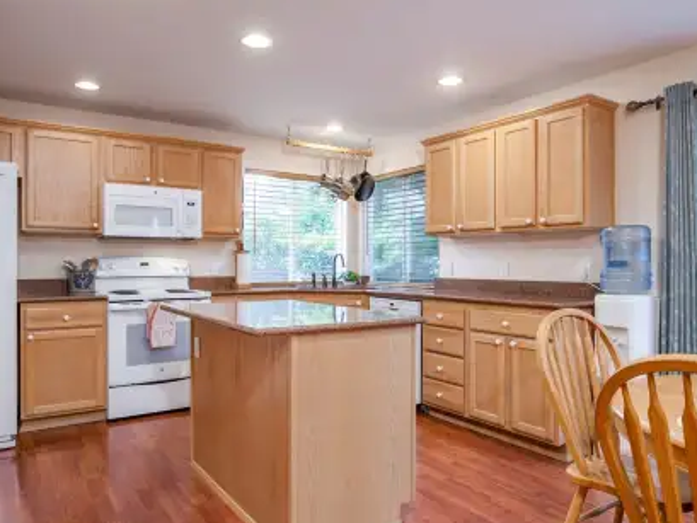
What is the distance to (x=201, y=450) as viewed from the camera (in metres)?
3.03

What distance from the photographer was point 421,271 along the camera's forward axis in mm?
5373

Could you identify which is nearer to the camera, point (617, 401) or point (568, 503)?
point (617, 401)

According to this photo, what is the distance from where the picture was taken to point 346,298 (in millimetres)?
5067

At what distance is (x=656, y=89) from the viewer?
3394 mm

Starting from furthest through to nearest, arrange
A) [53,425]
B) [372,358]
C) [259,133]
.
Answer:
[259,133]
[53,425]
[372,358]

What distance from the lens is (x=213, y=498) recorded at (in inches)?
108

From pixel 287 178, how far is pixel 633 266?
3419 millimetres

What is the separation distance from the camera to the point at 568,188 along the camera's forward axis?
11.6 ft

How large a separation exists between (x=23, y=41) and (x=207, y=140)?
2.05 metres

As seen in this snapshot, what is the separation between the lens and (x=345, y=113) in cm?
474

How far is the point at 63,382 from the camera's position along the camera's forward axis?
3900mm

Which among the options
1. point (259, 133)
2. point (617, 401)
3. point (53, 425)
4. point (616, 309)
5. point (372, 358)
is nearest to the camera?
point (617, 401)

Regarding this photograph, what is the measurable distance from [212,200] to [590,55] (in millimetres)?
3196

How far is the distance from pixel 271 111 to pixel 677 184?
10.1 feet

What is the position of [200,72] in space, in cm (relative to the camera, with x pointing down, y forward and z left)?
(-125, 375, 98)

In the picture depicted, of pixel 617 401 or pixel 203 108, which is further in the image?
pixel 203 108

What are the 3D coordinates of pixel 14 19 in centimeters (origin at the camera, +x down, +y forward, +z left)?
(-125, 298, 173)

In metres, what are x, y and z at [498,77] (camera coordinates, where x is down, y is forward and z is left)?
(-1.25, 3.76, -1.03)

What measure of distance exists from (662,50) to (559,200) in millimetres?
1046

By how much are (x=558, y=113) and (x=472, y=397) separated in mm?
1974

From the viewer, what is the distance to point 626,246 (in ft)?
11.4

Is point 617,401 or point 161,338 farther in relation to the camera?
point 161,338
